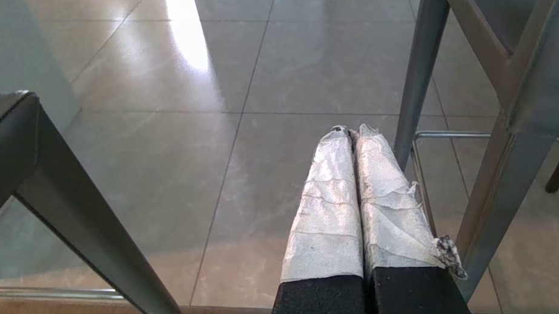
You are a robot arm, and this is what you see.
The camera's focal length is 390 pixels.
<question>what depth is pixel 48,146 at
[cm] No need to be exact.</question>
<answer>~34 cm</answer>
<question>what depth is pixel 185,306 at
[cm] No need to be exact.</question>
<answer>~80 cm</answer>
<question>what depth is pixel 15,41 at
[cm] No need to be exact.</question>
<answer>~103 cm</answer>
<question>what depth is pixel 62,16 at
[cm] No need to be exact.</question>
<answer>~182 cm</answer>
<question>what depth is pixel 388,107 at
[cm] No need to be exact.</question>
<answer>~120 cm</answer>
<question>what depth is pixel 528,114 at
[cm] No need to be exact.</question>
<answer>~29 cm</answer>
